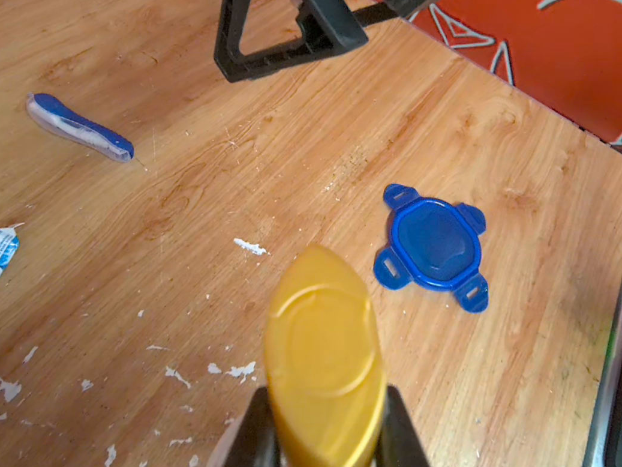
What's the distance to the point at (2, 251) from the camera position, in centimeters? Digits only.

31.1

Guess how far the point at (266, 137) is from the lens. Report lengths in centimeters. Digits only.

40.0

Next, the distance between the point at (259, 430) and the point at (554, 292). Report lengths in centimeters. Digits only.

37.7

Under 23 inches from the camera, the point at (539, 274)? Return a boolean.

true

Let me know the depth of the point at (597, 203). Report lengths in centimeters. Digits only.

43.0

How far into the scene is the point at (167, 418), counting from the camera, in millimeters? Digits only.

292

